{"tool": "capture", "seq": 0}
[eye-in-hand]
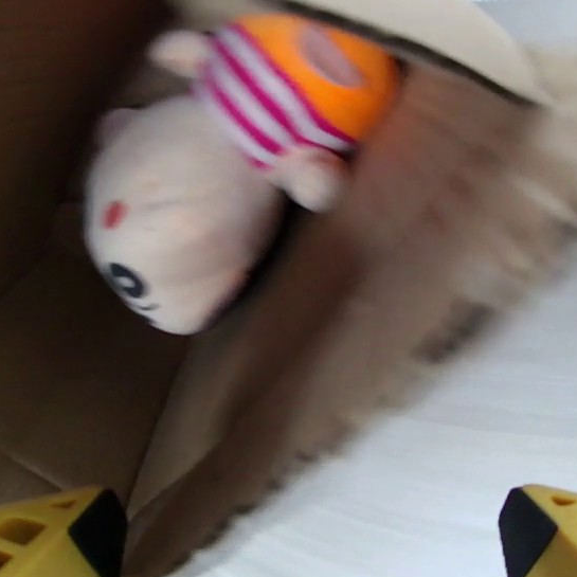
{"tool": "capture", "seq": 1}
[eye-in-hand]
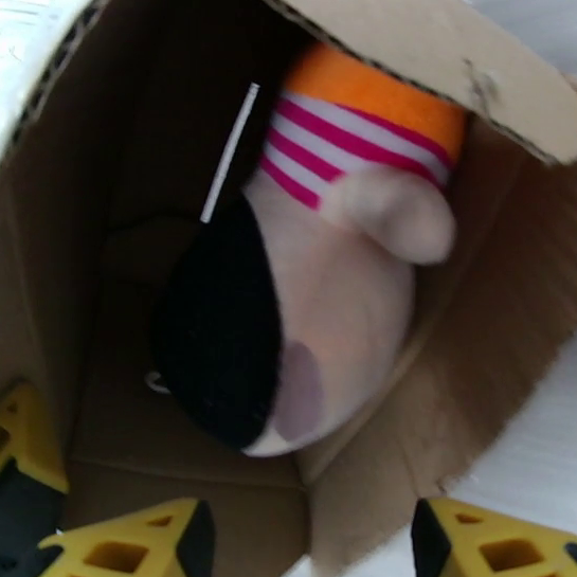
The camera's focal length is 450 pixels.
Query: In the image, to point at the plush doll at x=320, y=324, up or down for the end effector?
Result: To line up on the plush doll at x=320, y=324, the camera view shows the gripper should go up.
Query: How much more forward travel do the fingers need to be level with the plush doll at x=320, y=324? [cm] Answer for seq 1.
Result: For the fingertips to be even with the plush doll at x=320, y=324, the arm must advance 5.7 centimeters.
